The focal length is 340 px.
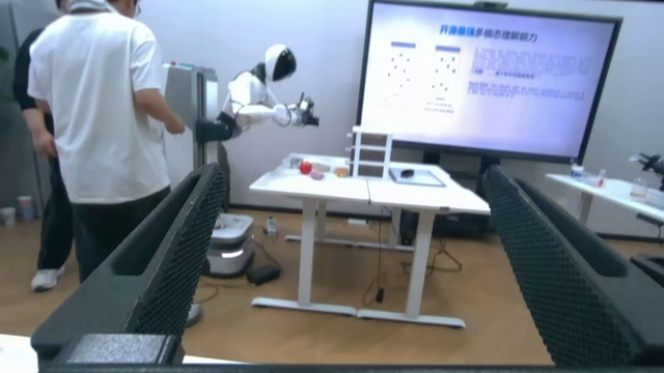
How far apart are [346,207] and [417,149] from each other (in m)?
1.00

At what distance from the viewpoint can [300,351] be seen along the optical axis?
1586 mm

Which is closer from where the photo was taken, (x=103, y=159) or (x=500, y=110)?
(x=103, y=159)

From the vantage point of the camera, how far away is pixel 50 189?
2.84 meters

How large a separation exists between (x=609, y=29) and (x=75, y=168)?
3535 millimetres

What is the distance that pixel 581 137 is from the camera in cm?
273.1

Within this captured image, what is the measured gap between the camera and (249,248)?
7.649 feet

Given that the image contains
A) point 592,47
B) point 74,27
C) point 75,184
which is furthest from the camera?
point 592,47

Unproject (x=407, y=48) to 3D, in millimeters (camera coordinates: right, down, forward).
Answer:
(620, -1131, 2672)

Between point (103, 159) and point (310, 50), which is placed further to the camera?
point (310, 50)

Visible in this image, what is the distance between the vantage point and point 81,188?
135.2 centimetres

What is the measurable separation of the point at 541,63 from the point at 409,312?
2.20 meters

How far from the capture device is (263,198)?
350.5 cm

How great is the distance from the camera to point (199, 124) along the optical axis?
6.511 feet

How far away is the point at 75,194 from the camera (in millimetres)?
1362

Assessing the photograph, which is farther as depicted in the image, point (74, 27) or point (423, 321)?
point (423, 321)

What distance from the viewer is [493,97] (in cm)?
271.1

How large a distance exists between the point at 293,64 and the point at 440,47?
1322 millimetres

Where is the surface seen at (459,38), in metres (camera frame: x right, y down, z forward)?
(1.014, -1.183, 2.616)

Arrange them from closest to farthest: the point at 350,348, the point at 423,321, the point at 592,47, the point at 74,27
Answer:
1. the point at 74,27
2. the point at 350,348
3. the point at 423,321
4. the point at 592,47

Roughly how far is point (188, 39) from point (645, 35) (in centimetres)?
397.3

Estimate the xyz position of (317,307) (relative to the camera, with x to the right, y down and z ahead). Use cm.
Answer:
(-6.4, 65.7, 188.5)

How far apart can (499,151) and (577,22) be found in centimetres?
108.9
